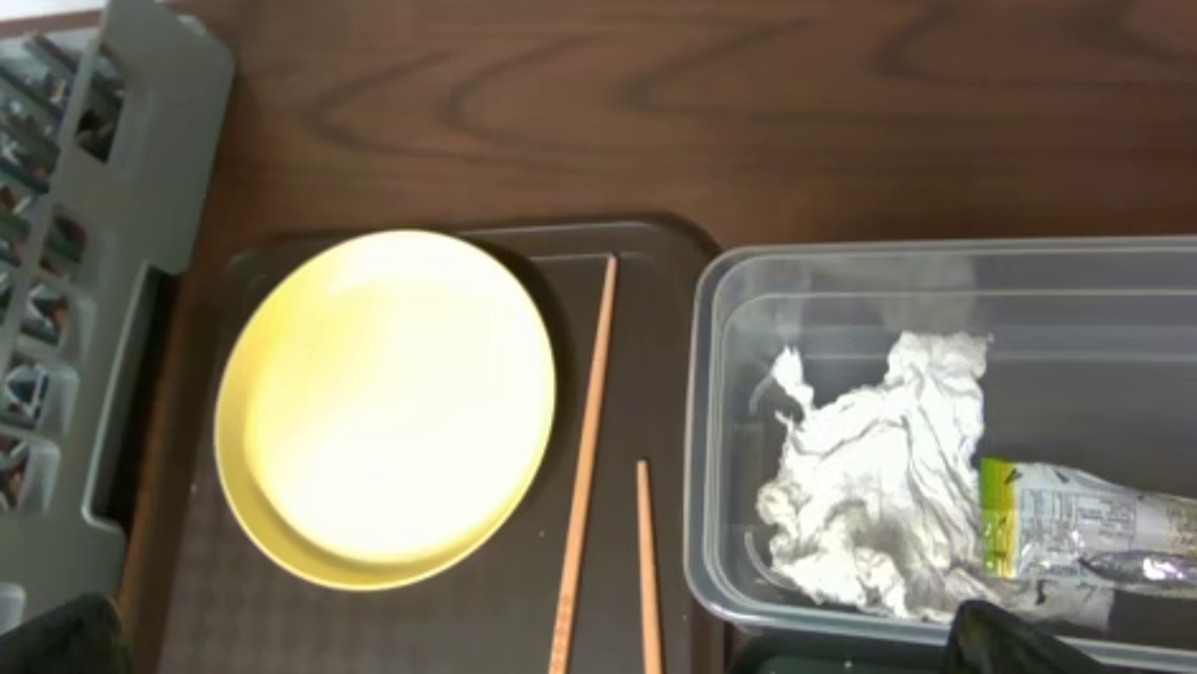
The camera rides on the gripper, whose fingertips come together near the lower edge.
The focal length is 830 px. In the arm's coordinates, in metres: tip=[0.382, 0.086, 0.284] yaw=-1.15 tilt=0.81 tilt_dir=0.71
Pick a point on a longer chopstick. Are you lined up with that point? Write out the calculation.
Longer chopstick: at (608, 303)
Spot straight below the gripper: (712, 662)
Gap right in the picture ~ -0.041 m
Gap up in the picture ~ 0.170 m
Picture right, in the arm's axes = (cos(yaw), sin(yaw)) = (cos(-1.15), sin(-1.15)) = (0.408, -0.913)
Picture up, in the arm's axes = (-sin(yaw), cos(yaw)) = (0.913, 0.408)
Move = gap right * picture right + gap up * picture up = -0.041 * (0.408, -0.913) + 0.170 * (0.913, 0.408) = (0.138, 0.107) m
New position = tip + move = (0.382, 0.086) + (0.138, 0.107) = (0.520, 0.193) m
Length of the move = sqrt(0.138**2 + 0.107**2) = 0.175 m
Lined up (within 0.02 m)? 0.175 >= 0.02, so no
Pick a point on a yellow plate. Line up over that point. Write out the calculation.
Yellow plate: at (387, 382)
Spot straight below the gripper: (712, 662)
Gap right in the picture ~ -0.159 m
Gap up in the picture ~ 0.137 m
Picture right, in the arm's axes = (cos(yaw), sin(yaw)) = (cos(-1.15), sin(-1.15)) = (0.408, -0.913)
Picture up, in the arm's axes = (-sin(yaw), cos(yaw)) = (0.913, 0.408)
Move = gap right * picture right + gap up * picture up = -0.159 * (0.408, -0.913) + 0.137 * (0.913, 0.408) = (0.060, 0.201) m
New position = tip + move = (0.382, 0.086) + (0.060, 0.201) = (0.442, 0.287) m
Length of the move = sqrt(0.060**2 + 0.201**2) = 0.210 m
Lined up already (within 0.02 m)? 0.210 >= 0.02, so no
